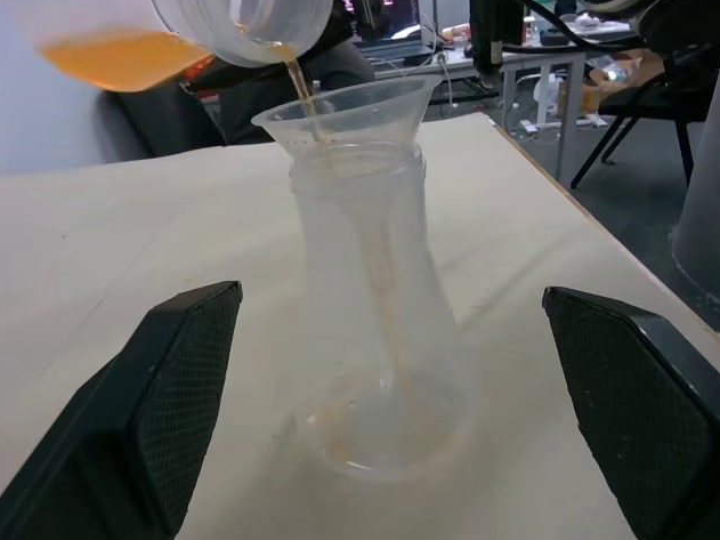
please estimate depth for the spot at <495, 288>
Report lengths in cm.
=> About 30.0 cm
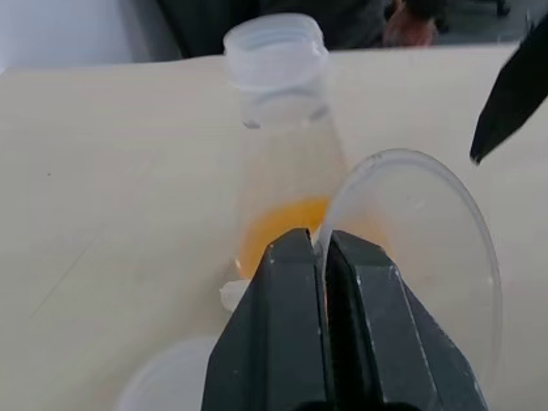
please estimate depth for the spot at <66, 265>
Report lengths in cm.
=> About 42.2 cm
